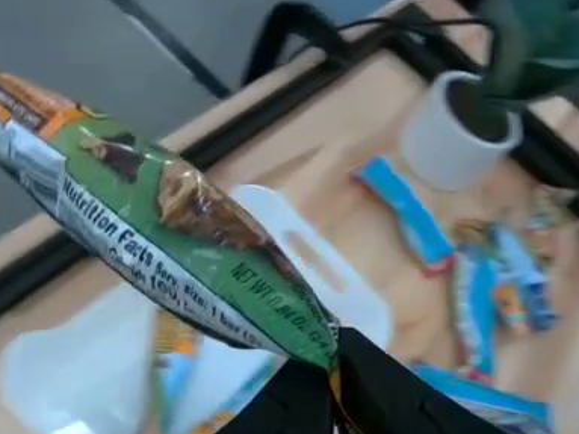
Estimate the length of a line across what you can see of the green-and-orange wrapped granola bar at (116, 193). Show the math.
True span ~ 2.5 cm
Edges: (79, 241), (156, 145)
Span in the image = sqrt((156 - 79)**2 + (241 - 145)**2) = 123 px
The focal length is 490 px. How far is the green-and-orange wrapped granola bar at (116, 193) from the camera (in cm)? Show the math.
Depth = focal length * true span / span in the image = 490 * 2.5 / 123 = 10.0 cm
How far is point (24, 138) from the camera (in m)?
0.097
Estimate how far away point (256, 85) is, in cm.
47.5
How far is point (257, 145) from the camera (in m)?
0.452
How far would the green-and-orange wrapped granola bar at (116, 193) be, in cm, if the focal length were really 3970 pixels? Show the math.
Depth = focal length * true span / span in the image = 3970 * 2.5 / 123 = 80.7 cm
